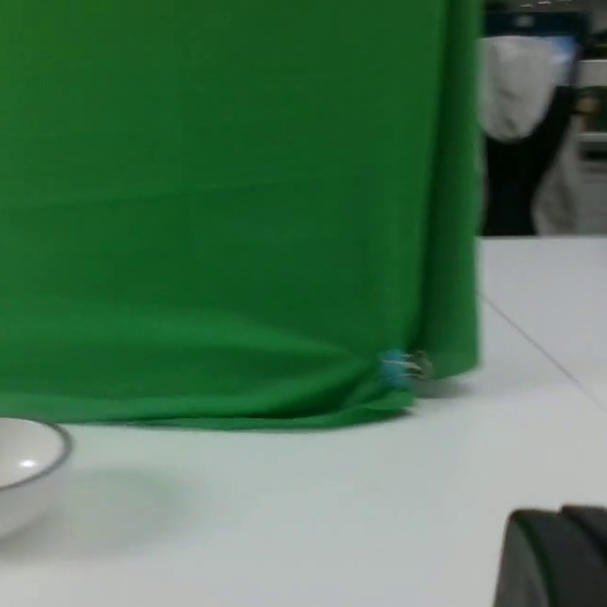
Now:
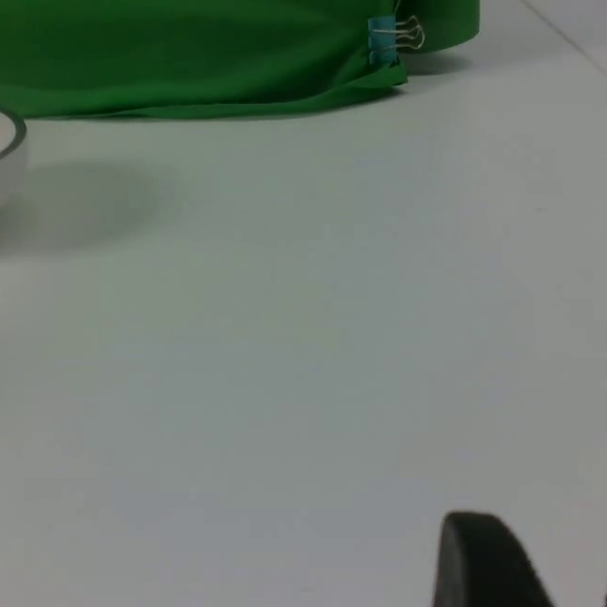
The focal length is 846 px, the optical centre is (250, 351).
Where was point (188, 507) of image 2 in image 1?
out of view
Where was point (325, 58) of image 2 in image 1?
[341, 382]
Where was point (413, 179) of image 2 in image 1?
[424, 501]
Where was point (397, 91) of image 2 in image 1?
[406, 412]
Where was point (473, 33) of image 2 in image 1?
[476, 364]
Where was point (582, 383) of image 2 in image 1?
out of view
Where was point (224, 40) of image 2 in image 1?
[252, 364]
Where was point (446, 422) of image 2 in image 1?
out of view
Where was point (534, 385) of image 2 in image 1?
out of view
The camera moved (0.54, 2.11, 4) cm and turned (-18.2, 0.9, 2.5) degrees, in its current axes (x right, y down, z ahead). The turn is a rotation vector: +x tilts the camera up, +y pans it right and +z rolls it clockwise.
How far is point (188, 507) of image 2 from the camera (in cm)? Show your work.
Match in image 1: out of view, so can't triangulate
Depth by eye ≈ 31.4 cm
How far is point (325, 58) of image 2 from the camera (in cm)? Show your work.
Match in image 1: (341, 382)
Lens distortion: small
With the camera's turn undone = (341, 382) rotated by (18.2, -0.9, -2.5) degrees = (326, 103)
Shift in y = 103 − 58 = 45 px
Pixels from centre = 103 − 351 = -248 px
Depth = (focal length × move down − pixels from centre × move ahead) ÷ shift = (846 × 2.11 − (-248) × 4) ÷ 45 = (1785.06 − (-992)) ÷ 45 = 2777.06 ÷ 45 = 61.7 cm
